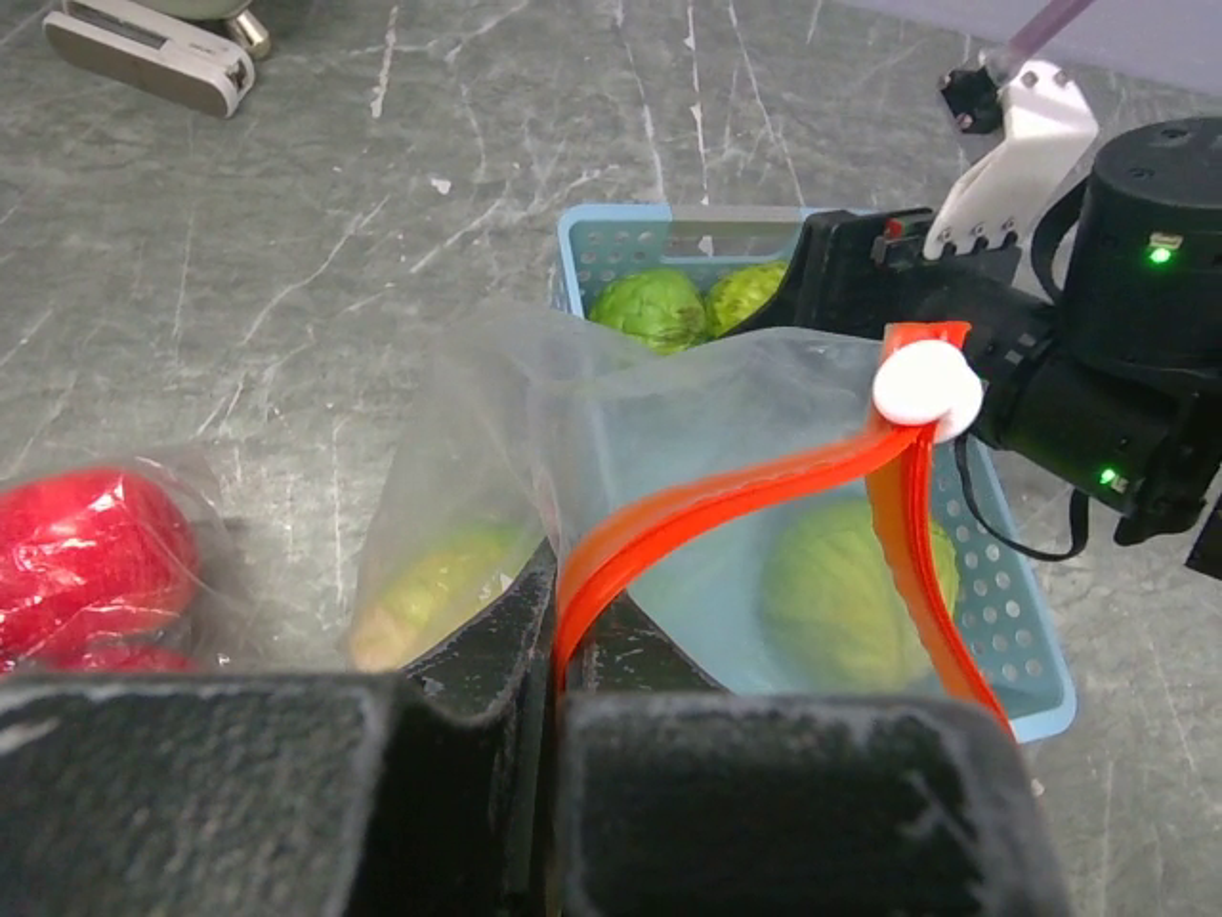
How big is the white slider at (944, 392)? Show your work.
Actual span ≈ 1.9 cm
Edge pixels: (881, 365), (979, 408)
Span in the image = √((979 - 881)² + (408 - 365)²) = 107 px
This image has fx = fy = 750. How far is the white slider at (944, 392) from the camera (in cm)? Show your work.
Depth = focal length · actual span / span in the image = 750 · 1.9 / 107 = 13.3 cm
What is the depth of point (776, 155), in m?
0.554
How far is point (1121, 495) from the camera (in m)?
0.252
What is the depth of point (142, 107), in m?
0.438
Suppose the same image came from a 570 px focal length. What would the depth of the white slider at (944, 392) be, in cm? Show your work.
Depth = focal length · actual span / span in the image = 570 · 1.9 / 107 = 10.1 cm
